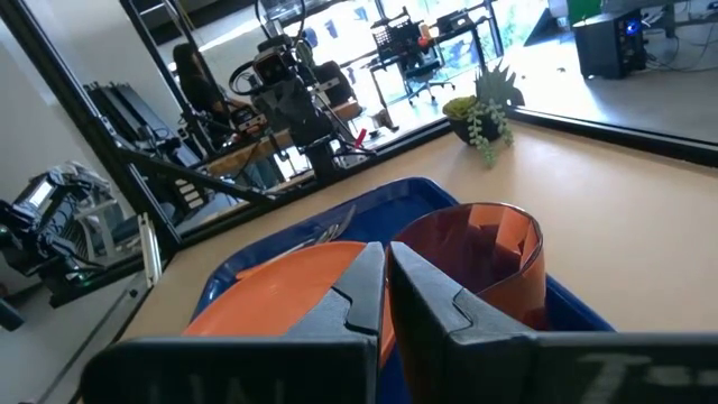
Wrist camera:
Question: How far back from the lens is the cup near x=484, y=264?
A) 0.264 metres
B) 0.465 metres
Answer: A) 0.264 metres

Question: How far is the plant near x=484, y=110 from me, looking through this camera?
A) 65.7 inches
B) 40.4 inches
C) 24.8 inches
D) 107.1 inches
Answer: C) 24.8 inches

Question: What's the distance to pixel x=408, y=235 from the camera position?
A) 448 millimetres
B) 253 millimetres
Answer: B) 253 millimetres

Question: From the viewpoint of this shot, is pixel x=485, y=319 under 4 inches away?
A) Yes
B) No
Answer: A) Yes

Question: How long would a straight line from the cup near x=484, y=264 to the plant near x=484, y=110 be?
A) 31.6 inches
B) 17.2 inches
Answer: B) 17.2 inches

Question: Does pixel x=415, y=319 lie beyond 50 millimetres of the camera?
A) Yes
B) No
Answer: A) Yes

